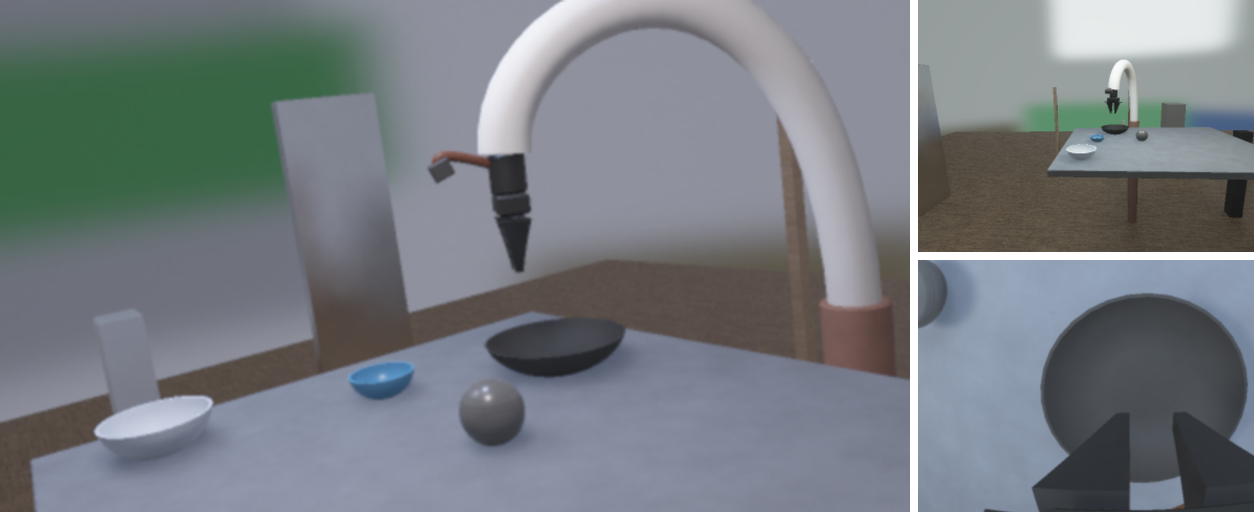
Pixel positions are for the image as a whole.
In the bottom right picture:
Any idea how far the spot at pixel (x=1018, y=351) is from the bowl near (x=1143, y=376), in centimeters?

13.0

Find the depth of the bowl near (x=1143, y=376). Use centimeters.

28.3

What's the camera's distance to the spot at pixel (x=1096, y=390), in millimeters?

295

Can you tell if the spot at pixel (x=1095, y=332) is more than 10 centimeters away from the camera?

Yes

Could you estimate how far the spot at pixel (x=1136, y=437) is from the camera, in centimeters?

30.6

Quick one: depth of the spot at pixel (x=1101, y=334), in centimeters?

26.2

